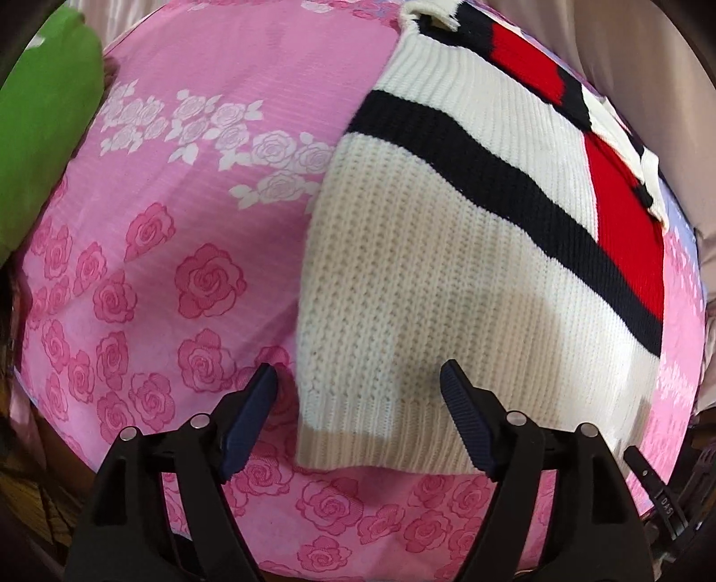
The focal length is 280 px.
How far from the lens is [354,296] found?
11.4cm

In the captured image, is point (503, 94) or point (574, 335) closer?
point (574, 335)

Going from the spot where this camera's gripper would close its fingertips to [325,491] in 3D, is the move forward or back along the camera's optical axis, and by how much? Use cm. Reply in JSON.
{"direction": "back", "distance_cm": 2.1}

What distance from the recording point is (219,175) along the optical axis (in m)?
0.127

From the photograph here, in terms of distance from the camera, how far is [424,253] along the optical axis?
0.410 ft

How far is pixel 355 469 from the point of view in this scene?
11.4cm

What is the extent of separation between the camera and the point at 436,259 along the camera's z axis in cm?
12.6

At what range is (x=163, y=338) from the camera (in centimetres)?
10.8

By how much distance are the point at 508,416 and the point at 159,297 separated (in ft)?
0.507

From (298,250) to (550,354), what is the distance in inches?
6.14

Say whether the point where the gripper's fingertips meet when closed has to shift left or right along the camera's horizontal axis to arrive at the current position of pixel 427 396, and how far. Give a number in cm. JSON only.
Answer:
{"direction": "right", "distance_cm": 3.2}

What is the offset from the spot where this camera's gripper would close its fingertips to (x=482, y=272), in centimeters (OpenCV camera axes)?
(6.4, -4.4, 0.0)

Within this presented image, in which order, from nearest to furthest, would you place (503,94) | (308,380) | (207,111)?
(308,380), (207,111), (503,94)

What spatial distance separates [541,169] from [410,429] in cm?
19.9

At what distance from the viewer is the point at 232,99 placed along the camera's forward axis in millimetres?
136

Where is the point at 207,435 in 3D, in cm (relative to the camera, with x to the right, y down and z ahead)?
(-4.3, 4.2, 6.4)

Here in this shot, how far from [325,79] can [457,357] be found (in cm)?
19.2

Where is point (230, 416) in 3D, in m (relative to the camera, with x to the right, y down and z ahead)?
(-0.039, 0.039, 0.073)

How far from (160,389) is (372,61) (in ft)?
0.849

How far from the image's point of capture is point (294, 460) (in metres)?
0.110

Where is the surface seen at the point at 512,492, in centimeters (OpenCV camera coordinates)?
(3.4, 4.4, 4.1)

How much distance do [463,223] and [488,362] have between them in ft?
0.237

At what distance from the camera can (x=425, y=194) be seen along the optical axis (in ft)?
0.419

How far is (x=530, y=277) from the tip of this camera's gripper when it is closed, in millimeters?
111

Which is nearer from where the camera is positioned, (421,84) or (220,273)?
(220,273)

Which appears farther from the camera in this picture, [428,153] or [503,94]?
[503,94]

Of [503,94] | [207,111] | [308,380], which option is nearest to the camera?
[308,380]
